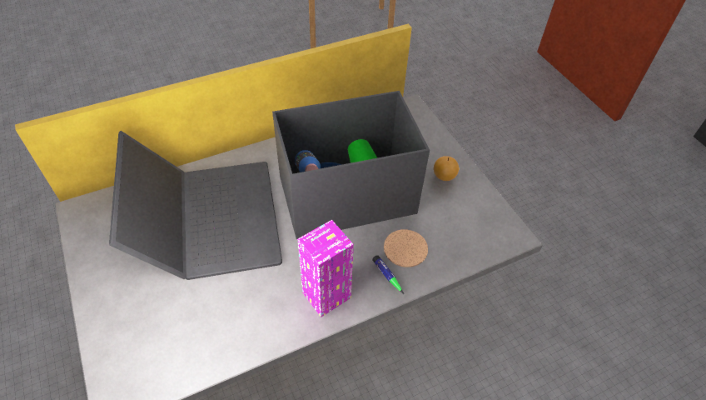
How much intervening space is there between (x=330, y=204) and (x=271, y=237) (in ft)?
0.544

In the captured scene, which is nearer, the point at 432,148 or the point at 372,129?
the point at 372,129

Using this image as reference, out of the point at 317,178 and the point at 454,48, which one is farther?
the point at 454,48

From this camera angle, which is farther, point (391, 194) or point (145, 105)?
point (145, 105)

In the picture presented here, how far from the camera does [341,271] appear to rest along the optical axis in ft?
3.451

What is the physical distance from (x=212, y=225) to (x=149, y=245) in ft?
0.569

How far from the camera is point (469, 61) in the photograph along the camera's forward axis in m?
2.707

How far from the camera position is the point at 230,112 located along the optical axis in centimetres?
146.2

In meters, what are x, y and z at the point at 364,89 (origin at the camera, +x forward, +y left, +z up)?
(1.623, -0.034, 0.330)

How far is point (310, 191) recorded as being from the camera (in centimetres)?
114.2

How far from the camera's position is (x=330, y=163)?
4.386ft

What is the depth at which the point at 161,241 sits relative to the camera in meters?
1.162

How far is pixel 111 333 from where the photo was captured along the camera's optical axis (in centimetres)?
110.1

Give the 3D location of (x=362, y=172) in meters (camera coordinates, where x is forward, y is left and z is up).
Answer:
(1.143, -0.020, 0.057)

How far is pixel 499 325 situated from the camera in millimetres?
1801

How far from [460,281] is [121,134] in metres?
0.830

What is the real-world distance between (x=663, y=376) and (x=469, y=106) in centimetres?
133.5
